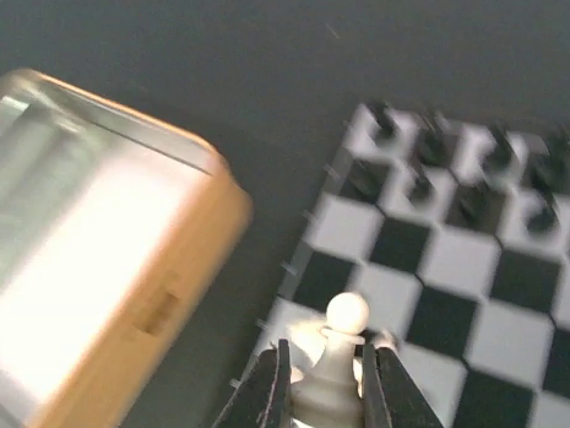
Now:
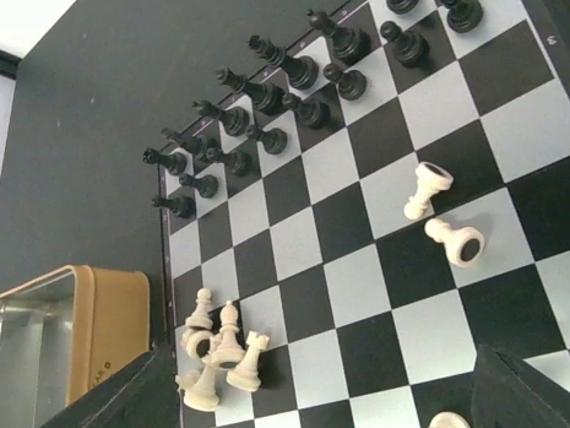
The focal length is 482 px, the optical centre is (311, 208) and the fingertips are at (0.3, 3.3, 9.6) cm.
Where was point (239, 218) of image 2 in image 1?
[445, 260]
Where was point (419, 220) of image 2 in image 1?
out of view
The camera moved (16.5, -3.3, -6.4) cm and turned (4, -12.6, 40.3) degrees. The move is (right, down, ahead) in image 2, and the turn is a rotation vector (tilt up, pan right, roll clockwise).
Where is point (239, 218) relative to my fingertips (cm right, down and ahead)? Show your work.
Same point in image 1: (445, 260)
Lens distortion: small
Corrected for the turn = (445, 260) rotated by (-4, 12.6, -40.3) degrees = (575, 151)
Parallax in x = 575 - 239 = 336 px
Pixels from centre = 575 - 311 = 264 px
Depth = (focal length * move right - pixels from centre * move ahead) / parallax = (482 * 16.5 - 264 * (-6.4)) / 336 = (7953 - (-1689.6)) / 336 = 9642.6 / 336 = 28.7 cm
Right of the camera = (x - centre x) * depth / focal length = (239 - 311) * 28.7 / 482 = -4.3 cm
Down from the camera = (y - centre y) * depth / focal length = (218 - 208) * 28.7 / 482 = 0.6 cm
Offset = (right, down, depth) - fingertips = (-4.3, 0.6, 28.7) - (0.3, 3.3, 9.6) = (-4.6, -2.7, 19.1) cm
Would the fingertips close on that exact spot? no
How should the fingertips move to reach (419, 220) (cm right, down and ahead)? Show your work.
Same point in image 1: out of view, so can't triangulate
Estimated depth: about 20.9 cm
Right of the camera = (x - centre x) * depth / focal length = (419 - 311) * 20.9 / 482 = 4.7 cm
Down from the camera = (y - centre y) * depth / focal length = (220 - 208) * 20.9 / 482 = 0.5 cm
Offset = (right, down, depth) - fingertips = (4.7, 0.5, 20.9) - (0.3, 3.3, 9.6) = (4.4, -2.8, 11.3) cm
Would the fingertips close on that exact spot? no
